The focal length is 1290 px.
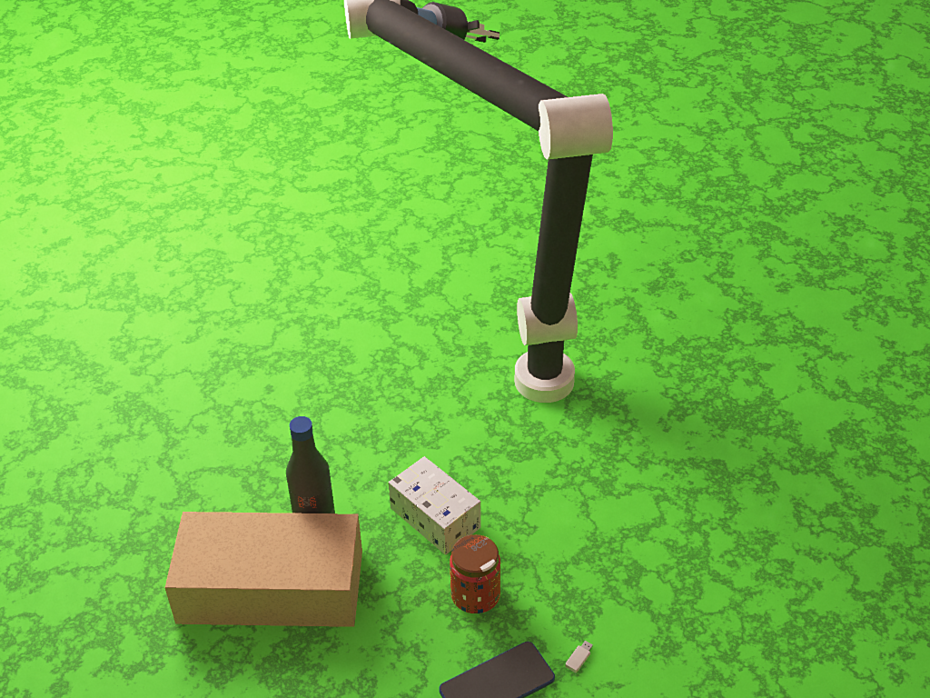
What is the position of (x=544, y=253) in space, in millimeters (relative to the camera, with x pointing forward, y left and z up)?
(1812, -112, 135)

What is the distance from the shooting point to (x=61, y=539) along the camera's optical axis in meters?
1.869

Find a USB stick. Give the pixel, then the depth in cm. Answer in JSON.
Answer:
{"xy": [578, 656], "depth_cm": 170.9}

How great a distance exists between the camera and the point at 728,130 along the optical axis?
8.480 ft

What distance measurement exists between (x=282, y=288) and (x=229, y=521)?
0.587 m

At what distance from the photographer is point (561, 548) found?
184.6 centimetres

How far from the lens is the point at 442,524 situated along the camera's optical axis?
1.802 metres

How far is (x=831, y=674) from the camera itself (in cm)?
169.3

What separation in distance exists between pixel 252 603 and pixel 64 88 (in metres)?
1.454

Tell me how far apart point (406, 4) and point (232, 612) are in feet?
3.087

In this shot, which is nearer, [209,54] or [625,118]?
[625,118]

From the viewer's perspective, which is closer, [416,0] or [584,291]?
[584,291]

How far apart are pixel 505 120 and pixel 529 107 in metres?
0.987

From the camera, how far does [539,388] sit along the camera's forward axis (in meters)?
2.029

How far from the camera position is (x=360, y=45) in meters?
2.834

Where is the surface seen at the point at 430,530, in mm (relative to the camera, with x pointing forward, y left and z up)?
(1836, 50, -258)

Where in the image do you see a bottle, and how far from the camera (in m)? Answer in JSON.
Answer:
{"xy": [308, 472], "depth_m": 1.746}

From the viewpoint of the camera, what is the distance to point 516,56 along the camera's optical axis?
9.164ft

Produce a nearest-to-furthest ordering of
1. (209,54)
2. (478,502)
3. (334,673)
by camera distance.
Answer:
(334,673) → (478,502) → (209,54)
